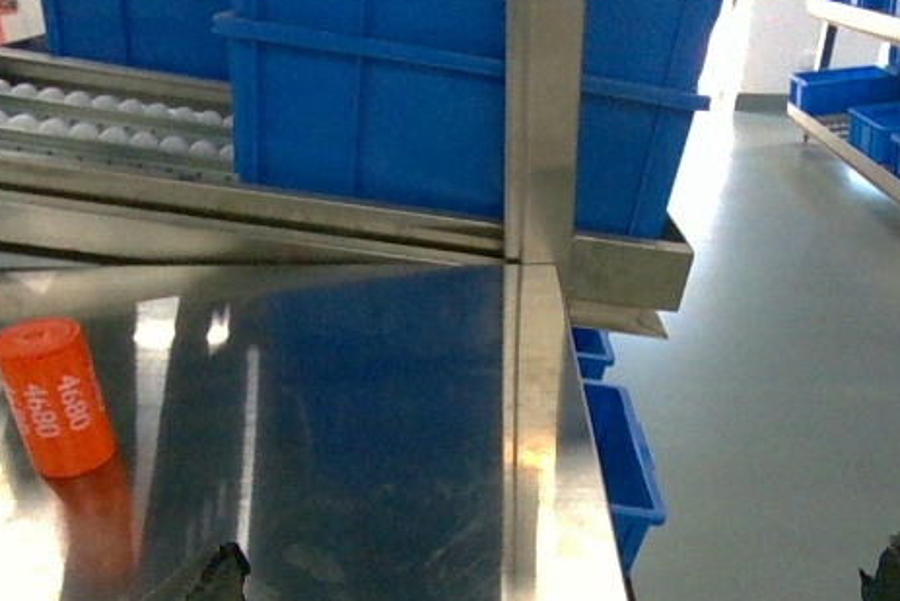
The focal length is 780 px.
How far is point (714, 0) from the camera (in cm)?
70.0
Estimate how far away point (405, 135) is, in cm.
78.3
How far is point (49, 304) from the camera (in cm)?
68.1
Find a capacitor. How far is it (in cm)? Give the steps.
Position in the image: (49, 397)
Endpoints: (30, 321), (77, 475)
Apparent size = sqrt((77 - 30)^2 + (475 - 321)^2) = 161 px
True size: about 9.3 cm
Depth = focal length * true size / apparent size = 780 * 9.3 / 161 = 45.1 cm
